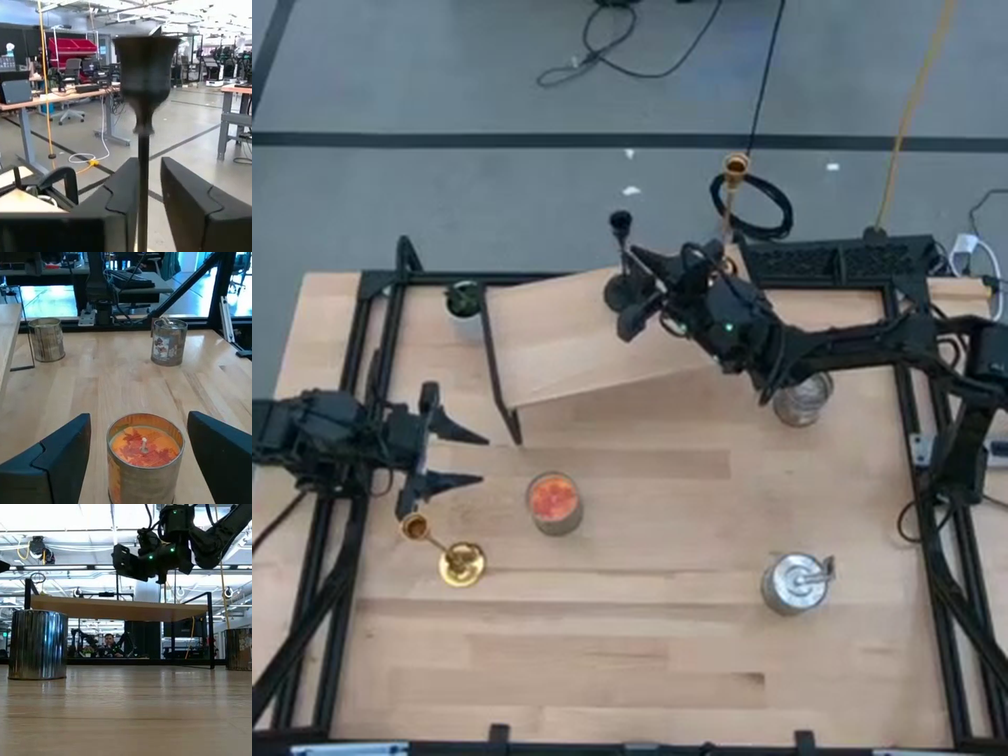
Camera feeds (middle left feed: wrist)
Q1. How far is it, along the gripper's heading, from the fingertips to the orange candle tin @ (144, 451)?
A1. 95 mm

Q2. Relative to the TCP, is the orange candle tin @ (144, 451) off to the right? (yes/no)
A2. yes

